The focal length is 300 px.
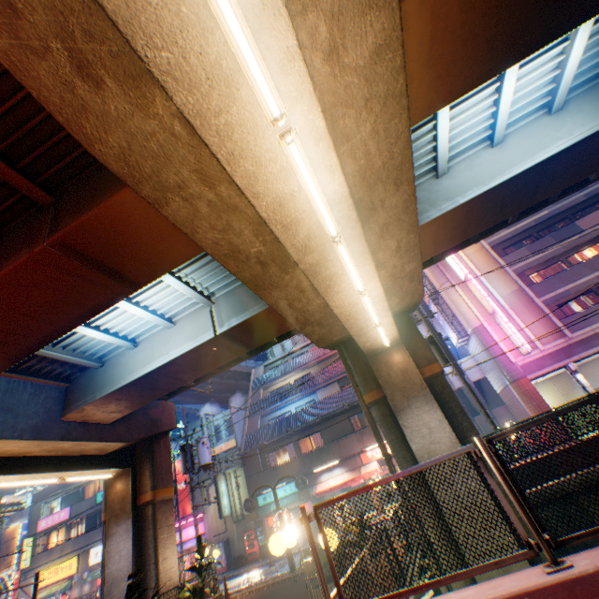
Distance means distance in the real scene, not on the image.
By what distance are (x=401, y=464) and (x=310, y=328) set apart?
19.6 ft

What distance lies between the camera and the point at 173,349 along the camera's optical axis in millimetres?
10688

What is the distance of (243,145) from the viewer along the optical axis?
394 centimetres

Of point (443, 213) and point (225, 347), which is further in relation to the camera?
point (225, 347)

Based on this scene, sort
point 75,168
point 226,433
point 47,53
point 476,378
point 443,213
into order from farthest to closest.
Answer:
point 226,433 → point 476,378 → point 443,213 → point 75,168 → point 47,53

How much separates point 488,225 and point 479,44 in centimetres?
611

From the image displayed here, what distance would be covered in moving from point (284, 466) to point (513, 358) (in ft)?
62.1

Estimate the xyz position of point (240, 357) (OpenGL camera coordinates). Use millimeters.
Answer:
(-3152, -3102, -15883)

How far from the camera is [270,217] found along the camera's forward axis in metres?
5.04

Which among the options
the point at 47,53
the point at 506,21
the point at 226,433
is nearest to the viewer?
the point at 47,53

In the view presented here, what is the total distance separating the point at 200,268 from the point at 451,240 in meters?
8.40

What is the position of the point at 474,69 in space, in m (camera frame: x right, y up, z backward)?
(3.31, 4.34, -5.65)

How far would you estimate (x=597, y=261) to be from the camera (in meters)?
22.1

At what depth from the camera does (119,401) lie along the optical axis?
11.9 metres

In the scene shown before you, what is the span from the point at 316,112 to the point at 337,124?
1002mm

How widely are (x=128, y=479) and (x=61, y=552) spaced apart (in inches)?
1072

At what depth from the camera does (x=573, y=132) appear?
8.33 metres

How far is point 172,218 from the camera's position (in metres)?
5.17

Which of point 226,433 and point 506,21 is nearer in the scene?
point 506,21

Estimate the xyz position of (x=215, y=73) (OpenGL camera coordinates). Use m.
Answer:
(-0.90, 2.44, -3.23)

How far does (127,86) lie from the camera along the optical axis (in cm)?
363

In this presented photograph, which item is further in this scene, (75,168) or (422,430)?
(422,430)

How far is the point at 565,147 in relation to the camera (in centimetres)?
825
